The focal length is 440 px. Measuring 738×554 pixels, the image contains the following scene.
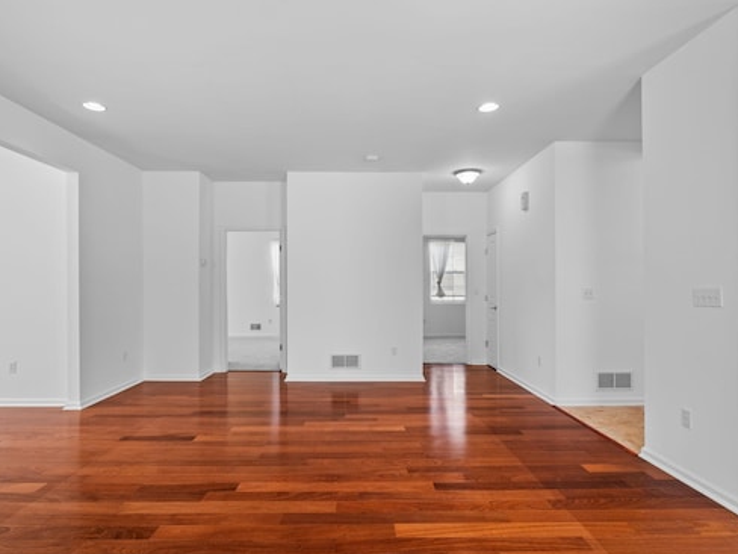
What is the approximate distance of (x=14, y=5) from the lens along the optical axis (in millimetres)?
2350

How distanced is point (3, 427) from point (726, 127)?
19.8ft

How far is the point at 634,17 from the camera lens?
8.34ft

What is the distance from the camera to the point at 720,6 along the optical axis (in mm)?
2472

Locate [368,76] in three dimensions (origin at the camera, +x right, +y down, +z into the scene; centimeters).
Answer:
(-1, -146, 322)

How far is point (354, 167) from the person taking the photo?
228 inches

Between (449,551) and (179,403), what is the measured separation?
3708 mm

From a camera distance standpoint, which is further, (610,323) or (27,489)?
(610,323)

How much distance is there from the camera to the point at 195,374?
6.04 m

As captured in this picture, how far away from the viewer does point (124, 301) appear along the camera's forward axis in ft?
18.2

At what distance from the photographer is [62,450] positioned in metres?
3.43

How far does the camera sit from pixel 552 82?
338 cm

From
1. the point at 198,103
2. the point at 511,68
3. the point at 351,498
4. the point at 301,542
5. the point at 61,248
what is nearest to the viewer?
the point at 301,542

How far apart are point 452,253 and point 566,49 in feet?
27.7

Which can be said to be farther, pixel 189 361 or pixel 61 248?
pixel 189 361

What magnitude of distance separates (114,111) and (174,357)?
11.2ft

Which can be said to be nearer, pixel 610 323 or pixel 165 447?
pixel 165 447

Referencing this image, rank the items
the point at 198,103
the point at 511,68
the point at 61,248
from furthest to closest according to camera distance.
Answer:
the point at 61,248 > the point at 198,103 > the point at 511,68

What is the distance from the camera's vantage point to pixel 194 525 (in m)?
2.35

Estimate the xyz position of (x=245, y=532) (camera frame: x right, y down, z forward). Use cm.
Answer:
(-65, 134, 229)

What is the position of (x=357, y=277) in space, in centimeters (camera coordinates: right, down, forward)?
(-16, 1, 608)

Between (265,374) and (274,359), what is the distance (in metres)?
1.24

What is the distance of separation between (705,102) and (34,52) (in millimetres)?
4260
